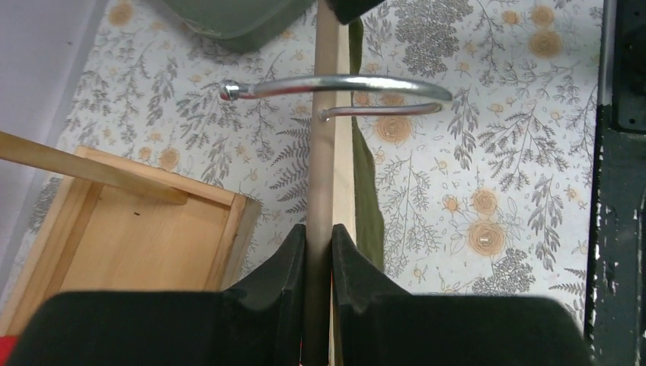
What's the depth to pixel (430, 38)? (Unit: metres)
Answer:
0.44
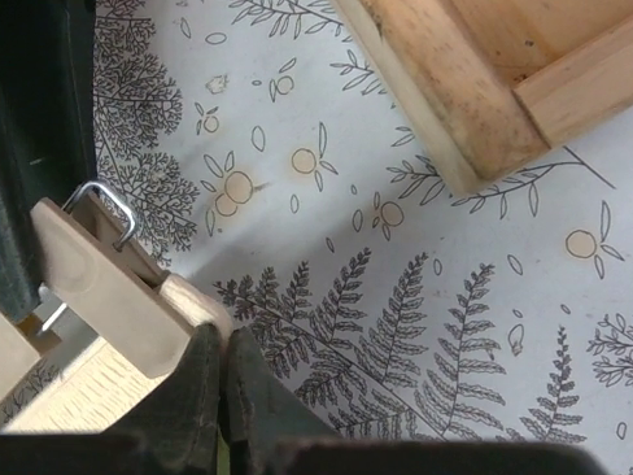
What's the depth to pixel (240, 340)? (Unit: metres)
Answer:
0.13
